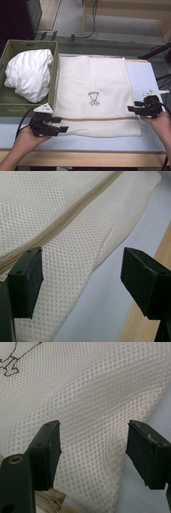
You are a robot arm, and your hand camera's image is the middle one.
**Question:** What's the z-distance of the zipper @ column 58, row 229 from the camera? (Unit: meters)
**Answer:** The range from the camera to the zipper @ column 58, row 229 is 0.175 m.

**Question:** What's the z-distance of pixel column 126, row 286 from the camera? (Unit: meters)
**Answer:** The range from the camera to pixel column 126, row 286 is 0.104 m.

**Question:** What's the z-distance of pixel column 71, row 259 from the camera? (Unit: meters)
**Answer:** The range from the camera to pixel column 71, row 259 is 0.164 m.

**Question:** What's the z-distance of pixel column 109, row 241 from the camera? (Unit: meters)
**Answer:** The range from the camera to pixel column 109, row 241 is 0.198 m.

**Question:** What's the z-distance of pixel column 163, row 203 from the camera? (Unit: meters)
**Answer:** The range from the camera to pixel column 163, row 203 is 0.314 m.

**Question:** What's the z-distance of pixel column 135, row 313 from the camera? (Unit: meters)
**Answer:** The range from the camera to pixel column 135, row 313 is 0.193 m.

